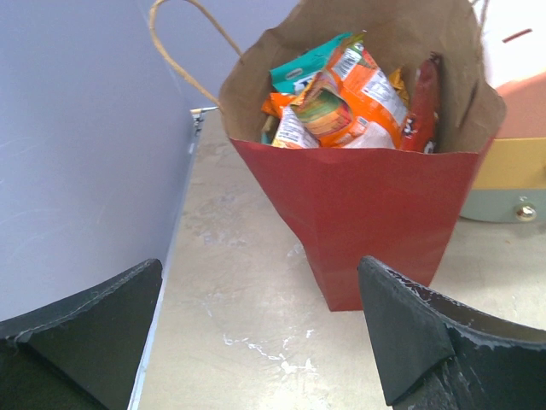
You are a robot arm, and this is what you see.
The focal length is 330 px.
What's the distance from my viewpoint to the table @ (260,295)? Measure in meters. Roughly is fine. 0.47 metres
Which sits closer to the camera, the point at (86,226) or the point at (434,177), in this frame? the point at (434,177)
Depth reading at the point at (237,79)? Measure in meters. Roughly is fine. 0.34 metres
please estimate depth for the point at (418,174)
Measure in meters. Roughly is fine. 0.23 metres
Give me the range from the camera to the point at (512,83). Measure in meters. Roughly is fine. 0.28 metres
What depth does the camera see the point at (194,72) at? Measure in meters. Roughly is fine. 0.66 metres
